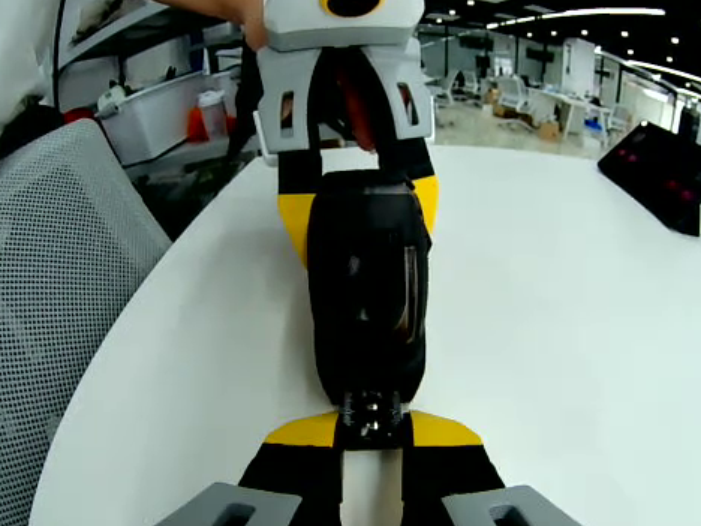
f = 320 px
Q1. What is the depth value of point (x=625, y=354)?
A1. 13.2 centimetres

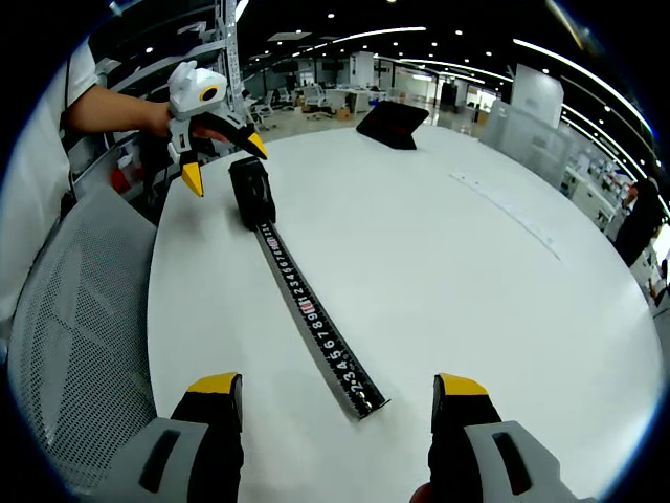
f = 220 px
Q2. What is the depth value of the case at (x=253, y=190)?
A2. 25.2 centimetres

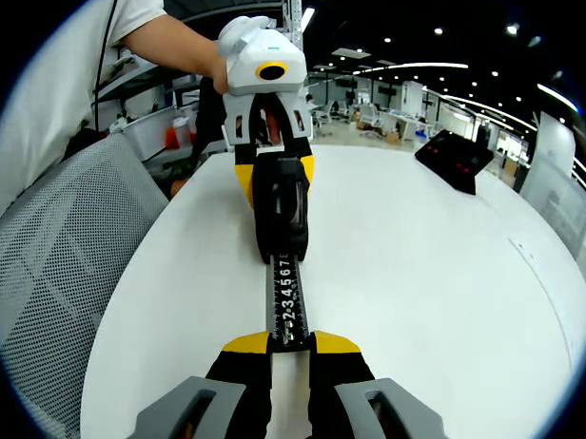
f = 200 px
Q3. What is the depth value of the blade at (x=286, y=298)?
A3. 13.3 centimetres

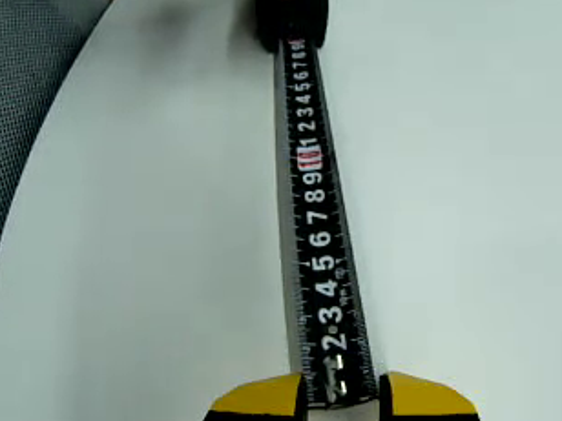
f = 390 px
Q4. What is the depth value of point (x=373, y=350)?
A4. 13.5 centimetres

